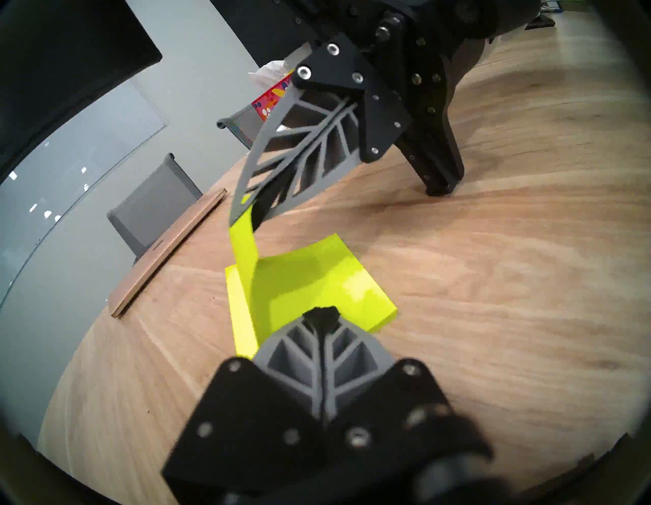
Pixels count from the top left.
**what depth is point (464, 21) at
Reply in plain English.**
Point (464, 21) sits about 7.4 centimeters away.

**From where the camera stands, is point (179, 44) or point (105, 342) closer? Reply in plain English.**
Pretty sure it's point (105, 342).

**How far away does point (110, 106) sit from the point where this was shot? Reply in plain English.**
Close to 172.9 centimeters.

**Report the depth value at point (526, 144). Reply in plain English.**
Somewhere near 13.4 centimeters.

